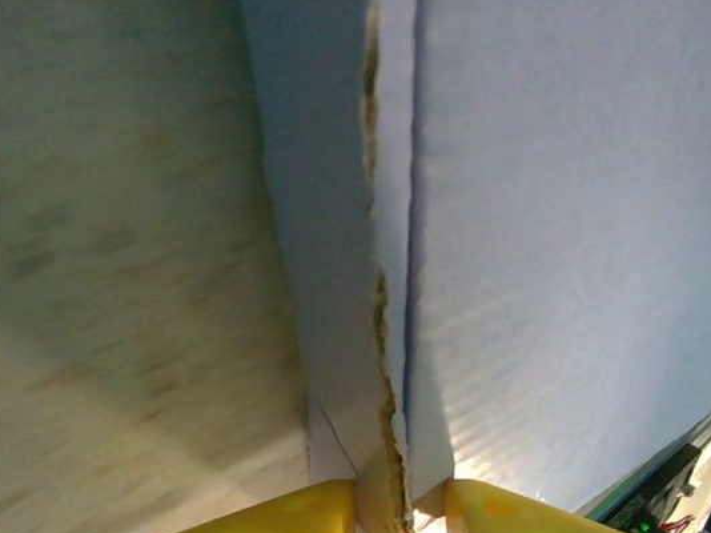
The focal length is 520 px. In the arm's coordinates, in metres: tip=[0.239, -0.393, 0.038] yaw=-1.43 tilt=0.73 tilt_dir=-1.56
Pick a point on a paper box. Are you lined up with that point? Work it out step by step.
Paper box: at (547, 209)
Where the gripper would land if lowered vertically: (402, 505)
Error right in the picture ≈ 0.024 m
Error up in the picture ≈ 0.050 m
Picture right, in the arm's axes = (cos(yaw), sin(yaw)) = (cos(-1.43), sin(-1.43)) = (0.140, -0.990)
Picture up, in the arm's axes = (-sin(yaw), cos(yaw)) = (0.990, 0.140)
Move = error right * picture right + error up * picture up = 0.024 * (0.140, -0.990) + 0.050 * (0.990, 0.140) = (0.053, -0.017) m
Target = tip + move = (0.239, -0.393) + (0.053, -0.017) = (0.292, -0.410) m
Length of the move = sqrt(0.053^2 + (-0.017)^2) = 0.056 m
Lined up (within 0.02 m)? 0.056 >= 0.02, so no
